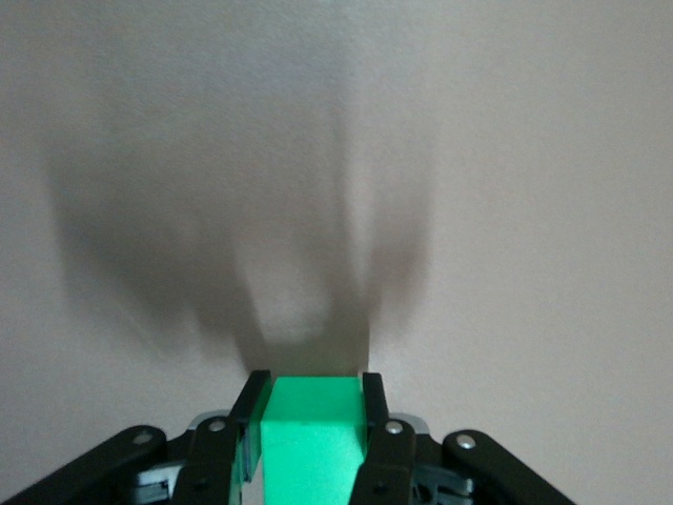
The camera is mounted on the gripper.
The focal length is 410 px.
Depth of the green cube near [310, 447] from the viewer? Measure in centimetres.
13.1 cm
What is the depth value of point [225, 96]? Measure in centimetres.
14.1 cm
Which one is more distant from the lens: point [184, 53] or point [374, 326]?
point [374, 326]
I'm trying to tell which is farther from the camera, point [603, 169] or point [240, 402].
point [603, 169]
